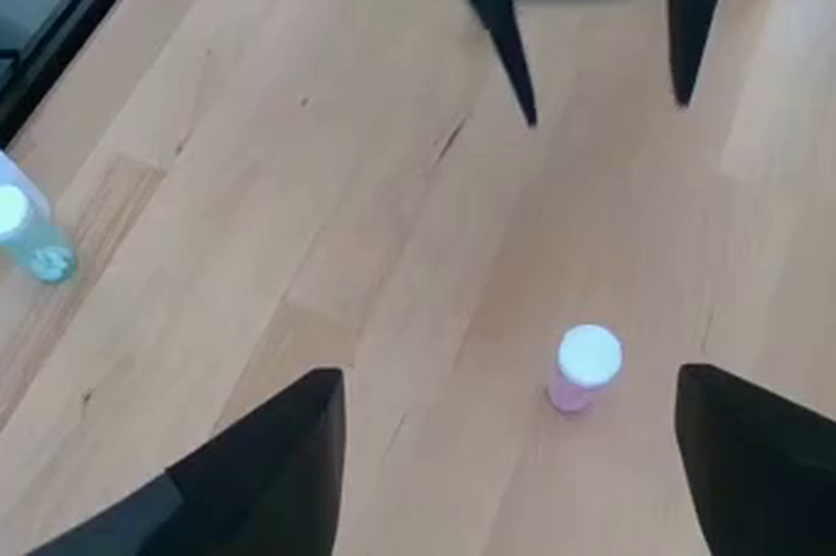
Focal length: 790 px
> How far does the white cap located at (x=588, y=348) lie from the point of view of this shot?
~339 mm
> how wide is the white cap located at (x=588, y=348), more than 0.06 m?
No
